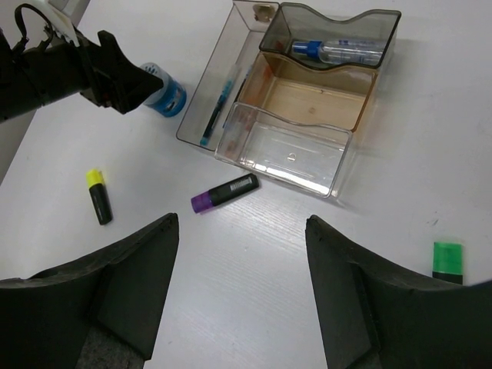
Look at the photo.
[INFO] sensor-to-bottle at [342, 51] distance: 15.9 in.
[INFO] fingertip-to-bottle at [342, 51] lateral offset: 4.9 in right.
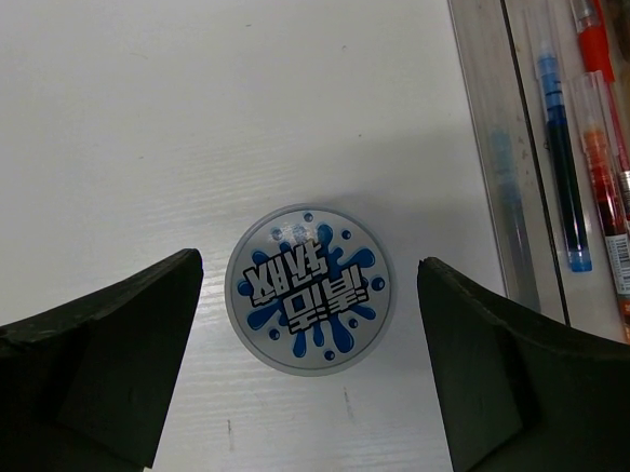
[INFO] sensor-to-red pen at [608, 105] distance: 8.5 in.
[INFO] fingertip-to-blue pen at [560, 159] lateral offset: 5.0 in right.
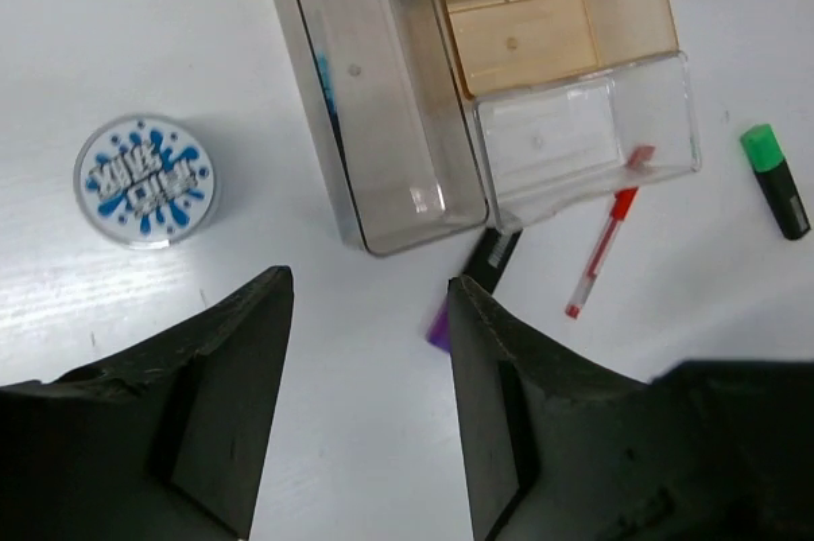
[INFO] sensor-to-organiser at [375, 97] distance: 13.8 in.
[INFO] fingertip-to-round tub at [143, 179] lateral offset: 4.3 in left.
